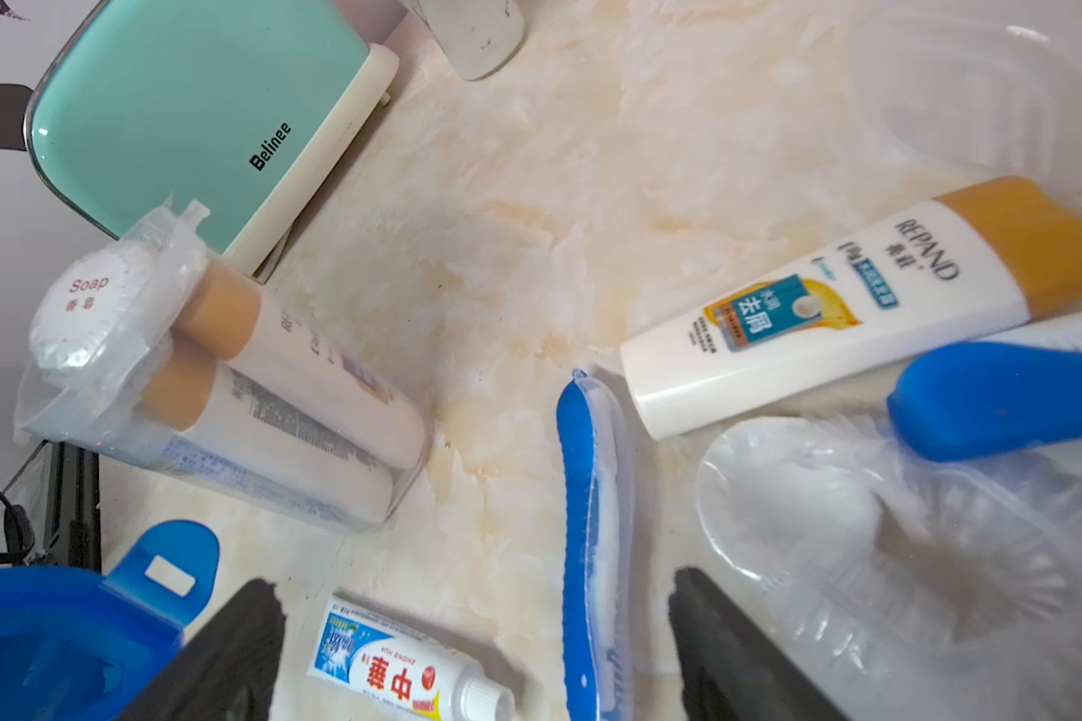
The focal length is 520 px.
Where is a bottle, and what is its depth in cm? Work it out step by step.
Position in the image: (983, 258)
Opposite edges: (839, 239), (882, 364)
Size in the image = √((882 − 839)² + (364 − 239)²) = 132 px
Physical size ≈ 3.7 cm
Distance = focal length × physical size ÷ size in the image = 520 × 3.7 ÷ 132 = 14.6 cm
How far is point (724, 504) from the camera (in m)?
0.16
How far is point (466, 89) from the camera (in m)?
0.42
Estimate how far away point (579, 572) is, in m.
0.17
